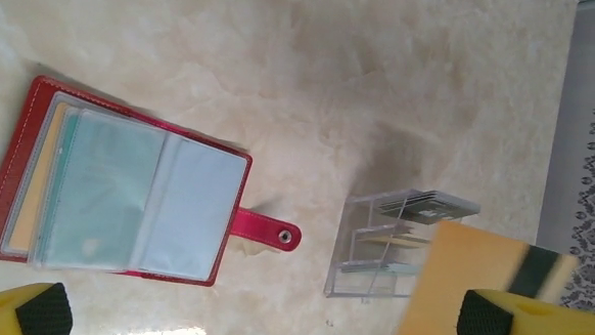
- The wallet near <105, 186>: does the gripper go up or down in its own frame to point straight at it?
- For pointing at the wallet near <105, 186>, the required vertical shift in the gripper frame is down.
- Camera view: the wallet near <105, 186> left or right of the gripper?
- Left, that's it.
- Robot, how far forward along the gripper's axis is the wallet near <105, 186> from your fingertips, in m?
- Estimated 0.142 m.
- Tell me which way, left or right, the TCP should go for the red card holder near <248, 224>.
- Left, no doubt.
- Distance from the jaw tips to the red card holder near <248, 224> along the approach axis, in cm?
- Close to 19.3 cm.
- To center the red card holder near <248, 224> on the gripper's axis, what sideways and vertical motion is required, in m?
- The gripper should go 0.012 m to the left and 0.113 m down.
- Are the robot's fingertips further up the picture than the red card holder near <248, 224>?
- No.
